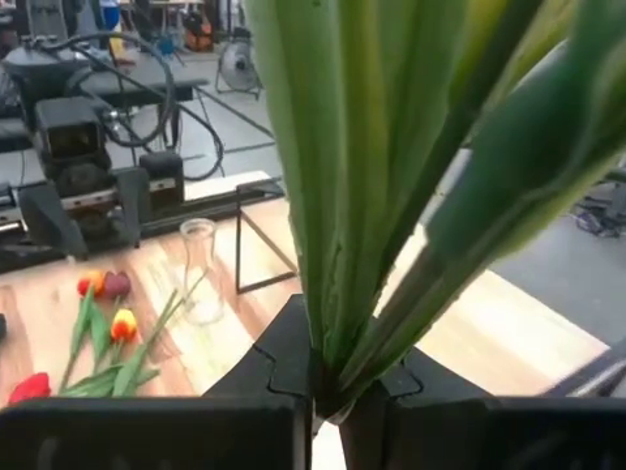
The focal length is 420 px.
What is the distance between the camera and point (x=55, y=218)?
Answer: 13.5 inches.
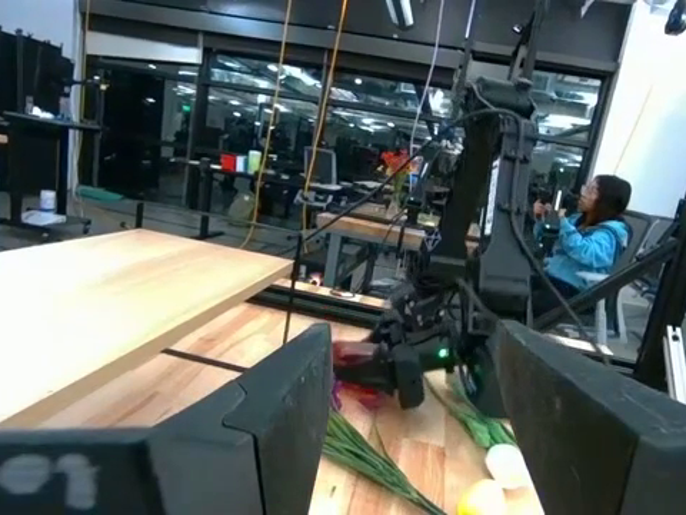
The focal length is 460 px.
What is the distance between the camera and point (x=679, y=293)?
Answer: 26.0 inches.
